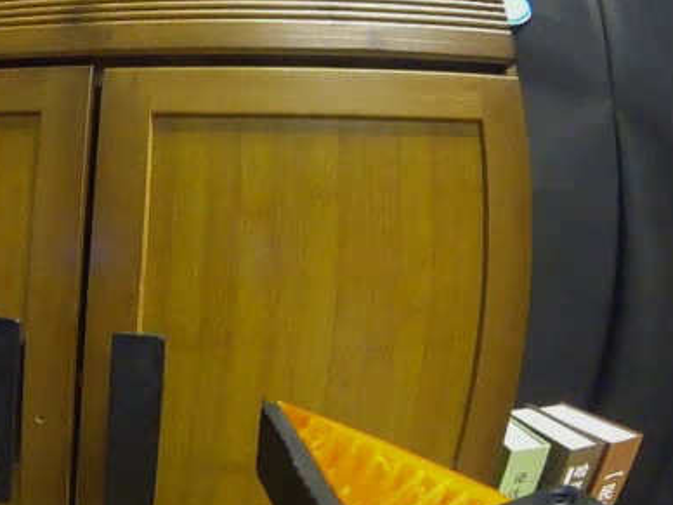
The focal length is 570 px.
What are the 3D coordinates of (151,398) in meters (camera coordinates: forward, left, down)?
(0.288, 0.095, 0.094)

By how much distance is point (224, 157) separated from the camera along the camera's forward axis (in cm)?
32.2

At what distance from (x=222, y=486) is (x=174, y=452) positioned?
42 mm

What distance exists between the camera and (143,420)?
0.947ft

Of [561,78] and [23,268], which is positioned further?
[561,78]

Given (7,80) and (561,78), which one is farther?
(561,78)

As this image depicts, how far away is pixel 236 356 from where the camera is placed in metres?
0.327

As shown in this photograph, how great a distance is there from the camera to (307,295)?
332 mm

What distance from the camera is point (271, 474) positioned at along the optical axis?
0.145 m

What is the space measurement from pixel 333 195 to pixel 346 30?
12.1 cm

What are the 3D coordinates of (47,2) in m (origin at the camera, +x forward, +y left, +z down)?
(0.302, 0.186, -0.193)

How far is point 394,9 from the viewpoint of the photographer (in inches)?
13.47

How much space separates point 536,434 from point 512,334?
243 millimetres

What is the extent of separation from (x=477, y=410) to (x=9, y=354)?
0.951ft

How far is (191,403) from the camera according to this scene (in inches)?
12.75

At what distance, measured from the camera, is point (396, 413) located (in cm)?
34.3

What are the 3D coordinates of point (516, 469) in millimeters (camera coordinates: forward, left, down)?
(471, -187, 227)

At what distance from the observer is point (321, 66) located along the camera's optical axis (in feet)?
1.124

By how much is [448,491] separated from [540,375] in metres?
1.040

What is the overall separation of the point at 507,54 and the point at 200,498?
382 millimetres
